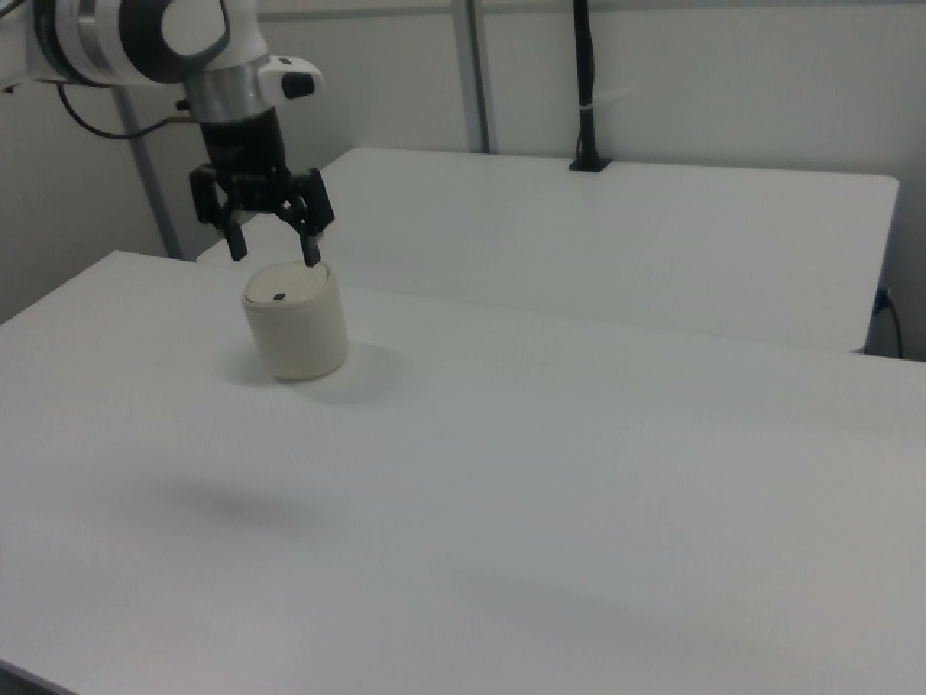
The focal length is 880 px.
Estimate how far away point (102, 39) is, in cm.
71.0
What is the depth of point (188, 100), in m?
0.83
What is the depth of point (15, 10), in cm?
73.0
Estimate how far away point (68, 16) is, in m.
0.72
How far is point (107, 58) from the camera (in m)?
0.72
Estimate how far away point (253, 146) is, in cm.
85.5
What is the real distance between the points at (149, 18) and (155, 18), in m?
0.004
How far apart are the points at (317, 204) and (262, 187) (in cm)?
5.9
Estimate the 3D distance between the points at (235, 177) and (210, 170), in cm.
4.6
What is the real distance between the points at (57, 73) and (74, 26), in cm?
6.1
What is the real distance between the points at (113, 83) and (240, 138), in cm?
12.7
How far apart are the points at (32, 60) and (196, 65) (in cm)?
13.8
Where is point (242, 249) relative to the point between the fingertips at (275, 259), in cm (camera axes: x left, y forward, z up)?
4.0, 1.3, 1.2
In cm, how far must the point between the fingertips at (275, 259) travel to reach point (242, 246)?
4.4
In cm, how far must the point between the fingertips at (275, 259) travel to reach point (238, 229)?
5.3
